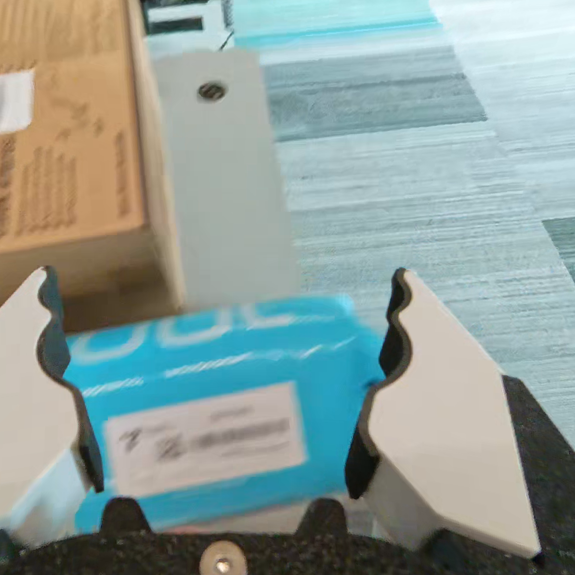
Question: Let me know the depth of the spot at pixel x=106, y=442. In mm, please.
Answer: Approximately 186 millimetres.

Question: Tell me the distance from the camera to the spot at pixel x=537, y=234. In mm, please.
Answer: Approximately 1409 millimetres.

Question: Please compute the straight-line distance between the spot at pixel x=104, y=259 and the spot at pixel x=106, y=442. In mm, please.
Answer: Approximately 115 millimetres.

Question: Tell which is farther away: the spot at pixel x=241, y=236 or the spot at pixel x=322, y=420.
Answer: The spot at pixel x=241, y=236.

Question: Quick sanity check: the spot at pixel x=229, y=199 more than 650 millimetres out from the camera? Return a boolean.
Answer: False

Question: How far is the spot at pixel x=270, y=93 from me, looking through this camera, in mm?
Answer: Approximately 1638 millimetres.

